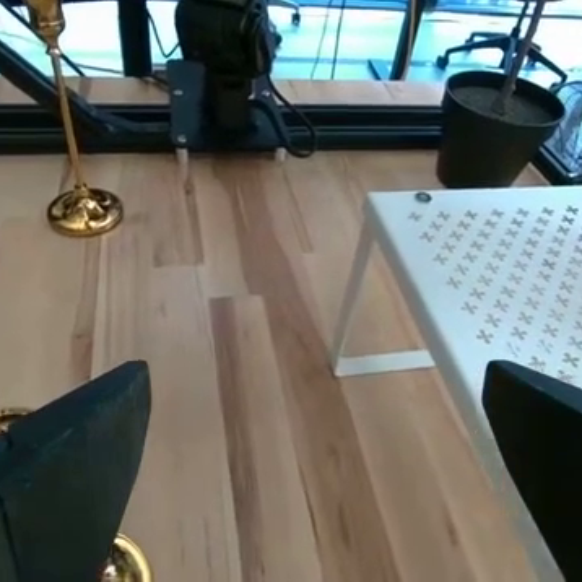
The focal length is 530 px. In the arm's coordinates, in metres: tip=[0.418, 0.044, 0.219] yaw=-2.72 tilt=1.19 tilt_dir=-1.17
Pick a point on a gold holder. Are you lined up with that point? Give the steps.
Gold holder: pixel (85, 208)
Where the gripper would land, going straight down: below the picture
Offset right in the picture ≈ -0.178 m
Offset up in the picture ≈ 0.332 m
Picture right, in the arm's axes = (cos(yaw), sin(yaw)) = (cos(-2.72), sin(-2.72)) = (-0.912, -0.409)
Picture up, in the arm's axes = (-sin(yaw), cos(yaw)) = (0.409, -0.912)
Move = offset right × picture right + offset up × picture up = -0.178 × (-0.912, -0.409) + 0.332 × (0.409, -0.912) = (0.298, -0.230) m
New position = tip + move = (0.418, 0.044) + (0.298, -0.230) = (0.716, -0.186) m
Length of the move = √(0.298² + (-0.230)²) = 0.376 m
Lined up (within 0.02 m)? 0.376 ≥ 0.02, so no
